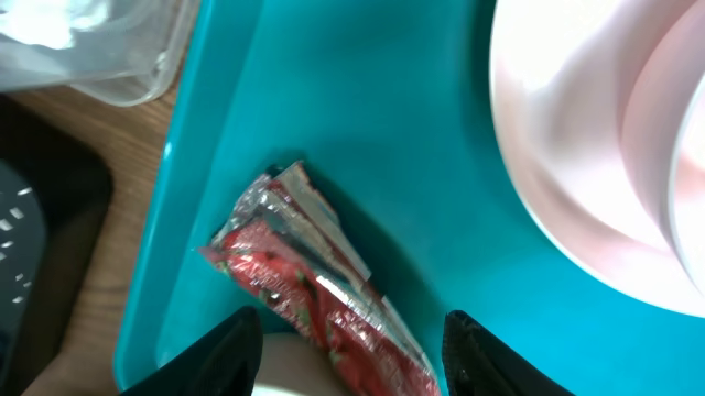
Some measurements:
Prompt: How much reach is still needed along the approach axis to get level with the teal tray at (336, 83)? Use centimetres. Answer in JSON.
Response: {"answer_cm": 7.4}

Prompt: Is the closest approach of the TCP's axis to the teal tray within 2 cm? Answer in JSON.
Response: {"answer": false}

